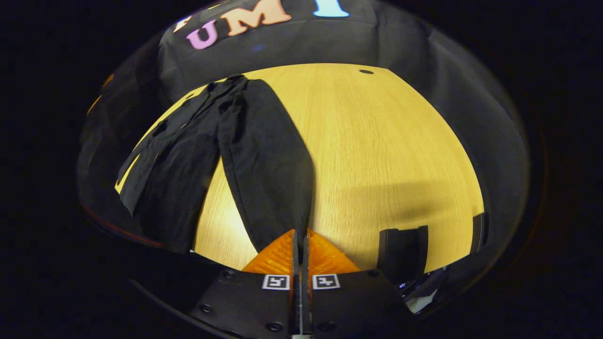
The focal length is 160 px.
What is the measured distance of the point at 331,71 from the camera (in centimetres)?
41.2

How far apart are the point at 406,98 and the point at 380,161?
30.2 centimetres

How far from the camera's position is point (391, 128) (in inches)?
9.09

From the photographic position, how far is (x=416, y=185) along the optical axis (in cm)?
17.3

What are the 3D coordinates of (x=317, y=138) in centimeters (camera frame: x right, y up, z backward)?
(3.1, 8.5, -23.8)

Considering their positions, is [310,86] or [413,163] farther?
[310,86]

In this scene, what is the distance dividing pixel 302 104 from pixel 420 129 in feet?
0.856

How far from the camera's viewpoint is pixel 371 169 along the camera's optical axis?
0.646 ft

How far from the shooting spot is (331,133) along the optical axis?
0.240m

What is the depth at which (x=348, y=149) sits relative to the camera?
219mm

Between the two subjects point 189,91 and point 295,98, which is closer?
point 295,98

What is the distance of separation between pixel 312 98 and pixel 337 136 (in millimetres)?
161

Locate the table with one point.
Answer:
(377, 141)

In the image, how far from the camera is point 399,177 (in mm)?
184

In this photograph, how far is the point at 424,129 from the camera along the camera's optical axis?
22.1 centimetres

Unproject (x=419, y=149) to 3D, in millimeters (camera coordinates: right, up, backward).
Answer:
(208, 68, -200)

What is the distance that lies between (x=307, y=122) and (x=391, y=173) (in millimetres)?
174
